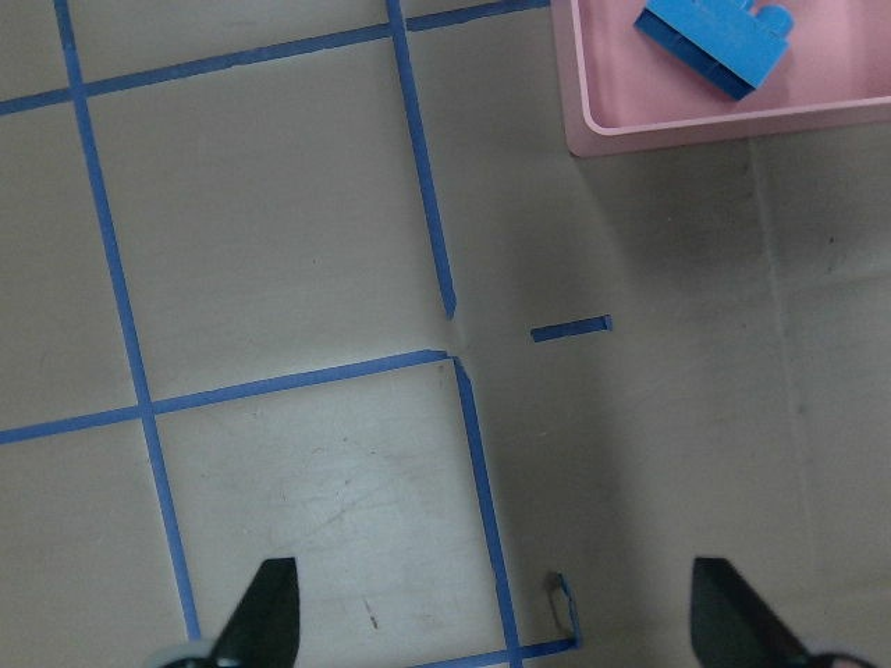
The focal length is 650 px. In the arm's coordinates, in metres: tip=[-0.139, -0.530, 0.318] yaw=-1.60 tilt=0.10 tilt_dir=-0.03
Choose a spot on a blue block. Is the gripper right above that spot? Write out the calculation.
Blue block: pixel (731, 45)
Going straight down, the gripper lands at: (470, 406)
Offset right in the image ≈ 0.181 m
Offset up in the image ≈ 0.244 m
Image right, in the arm's axes = (cos(yaw), sin(yaw)) = (cos(-1.60), sin(-1.60)) = (-0.029, -1.000)
Image up, in the arm's axes = (-sin(yaw), cos(yaw)) = (1.000, -0.029)
Move = offset right × image right + offset up × image up = 0.181 × (-0.029, -1.000) + 0.244 × (1.000, -0.029) = (0.239, -0.188) m
Goal = tip + move = (-0.139, -0.530) + (0.239, -0.188) = (0.100, -0.718) m
Distance to move = √(0.239² + (-0.188)²) = 0.304 m
Lined up (within 0.02 m)? 0.304 ≥ 0.02, so no
